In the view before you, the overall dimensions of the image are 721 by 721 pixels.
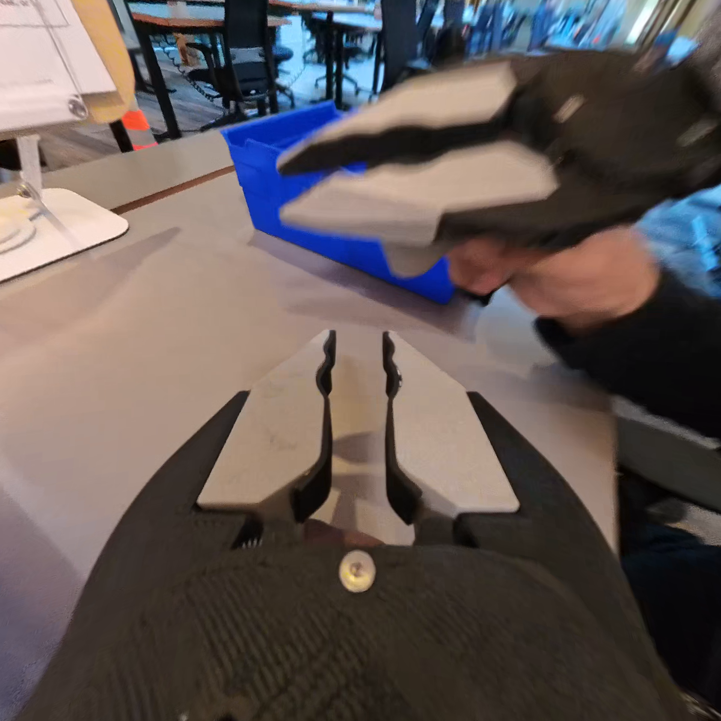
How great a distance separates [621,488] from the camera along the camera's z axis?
0.36 metres

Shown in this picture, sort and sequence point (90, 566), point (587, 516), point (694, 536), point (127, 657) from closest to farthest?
point (127, 657) < point (587, 516) < point (90, 566) < point (694, 536)

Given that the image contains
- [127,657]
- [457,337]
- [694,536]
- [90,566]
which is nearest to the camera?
[127,657]

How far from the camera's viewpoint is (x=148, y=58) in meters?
2.05

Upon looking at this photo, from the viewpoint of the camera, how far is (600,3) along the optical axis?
4128 millimetres

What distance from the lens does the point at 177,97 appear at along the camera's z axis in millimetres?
3478

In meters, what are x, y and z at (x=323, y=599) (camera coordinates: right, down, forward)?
(-0.006, 0.037, 0.047)

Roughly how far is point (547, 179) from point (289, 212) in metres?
0.10

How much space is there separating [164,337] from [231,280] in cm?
9.3

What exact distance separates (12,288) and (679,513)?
1454 millimetres

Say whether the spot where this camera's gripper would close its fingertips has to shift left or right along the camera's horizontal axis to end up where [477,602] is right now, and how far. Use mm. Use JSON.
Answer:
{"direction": "right", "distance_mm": 18}

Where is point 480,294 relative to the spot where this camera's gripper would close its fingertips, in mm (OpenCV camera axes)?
(81, -30, 50)

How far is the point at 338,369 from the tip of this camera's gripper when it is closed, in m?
0.11

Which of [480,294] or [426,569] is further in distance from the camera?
[480,294]

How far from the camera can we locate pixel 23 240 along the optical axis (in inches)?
12.45

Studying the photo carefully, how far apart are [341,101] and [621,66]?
188.69 inches

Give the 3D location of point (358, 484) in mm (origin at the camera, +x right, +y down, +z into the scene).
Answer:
(-2, 82, 200)

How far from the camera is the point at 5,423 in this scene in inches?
7.98

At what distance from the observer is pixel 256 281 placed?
0.32 m

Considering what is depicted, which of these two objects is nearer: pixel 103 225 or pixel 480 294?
pixel 480 294

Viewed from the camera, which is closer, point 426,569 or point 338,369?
point 426,569

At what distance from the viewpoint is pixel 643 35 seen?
14.079 feet

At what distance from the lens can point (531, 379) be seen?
0.894ft

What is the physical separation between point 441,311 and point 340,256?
0.13m

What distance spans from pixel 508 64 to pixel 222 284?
282 mm

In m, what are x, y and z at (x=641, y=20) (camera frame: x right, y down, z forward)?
(3.961, -4.792, 4.268)

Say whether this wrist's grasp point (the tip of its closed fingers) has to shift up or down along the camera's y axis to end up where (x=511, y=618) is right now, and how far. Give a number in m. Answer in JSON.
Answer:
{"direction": "down", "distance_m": 0.053}
